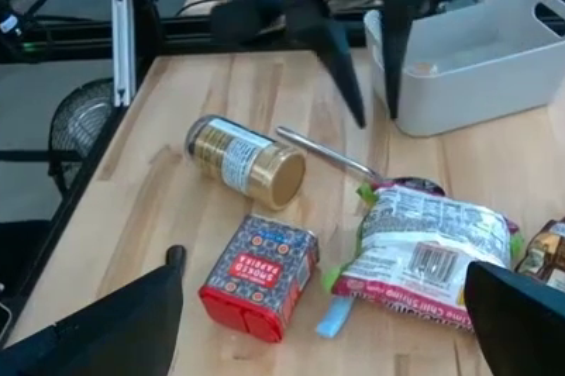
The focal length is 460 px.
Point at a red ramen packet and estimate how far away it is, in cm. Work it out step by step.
Pixel: (427, 233)
Edge pixels: (410, 313), (441, 196)
Apparent size = √((441 - 410)² + (313 - 196)²) = 121 px
Actual size ≈ 9.4 cm
Distance from the camera = focal length × actual size / apparent size = 460 × 9.4 / 121 = 35.7 cm
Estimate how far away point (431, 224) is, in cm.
33.6
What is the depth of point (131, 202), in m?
0.468
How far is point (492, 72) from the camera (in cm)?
42.6
